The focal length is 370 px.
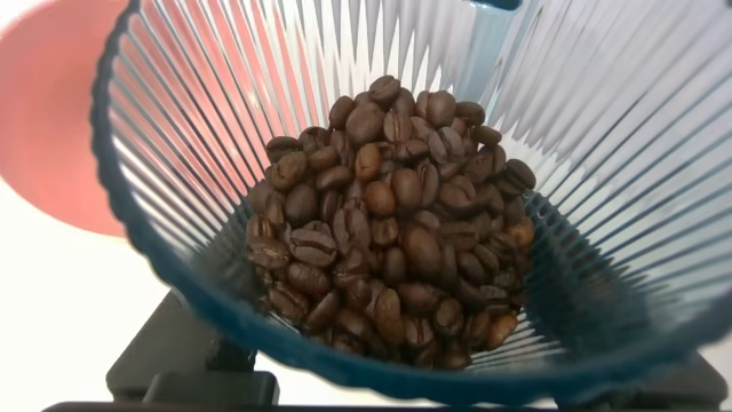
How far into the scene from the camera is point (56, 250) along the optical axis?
21.9 centimetres

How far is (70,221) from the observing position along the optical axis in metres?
0.167

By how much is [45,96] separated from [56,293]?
0.364 feet

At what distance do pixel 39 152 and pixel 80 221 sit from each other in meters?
0.051

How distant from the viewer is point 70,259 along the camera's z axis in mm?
220

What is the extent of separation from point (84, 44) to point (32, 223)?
0.359 ft

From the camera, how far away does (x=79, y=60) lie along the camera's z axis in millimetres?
209

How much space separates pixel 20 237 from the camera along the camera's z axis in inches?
8.43

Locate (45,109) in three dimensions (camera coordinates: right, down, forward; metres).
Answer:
(-0.171, -0.054, 0.197)

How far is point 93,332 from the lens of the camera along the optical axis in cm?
21.6

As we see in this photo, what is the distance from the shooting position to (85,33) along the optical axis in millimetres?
206

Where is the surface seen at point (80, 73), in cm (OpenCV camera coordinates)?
(-16.4, -7.9, 21.3)

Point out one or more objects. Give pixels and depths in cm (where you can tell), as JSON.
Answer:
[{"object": "cup", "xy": [595, 173]}, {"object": "pink bowl", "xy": [58, 126], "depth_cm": 20.6}, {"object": "solid", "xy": [395, 246]}]

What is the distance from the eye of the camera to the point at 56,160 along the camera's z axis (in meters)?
0.195
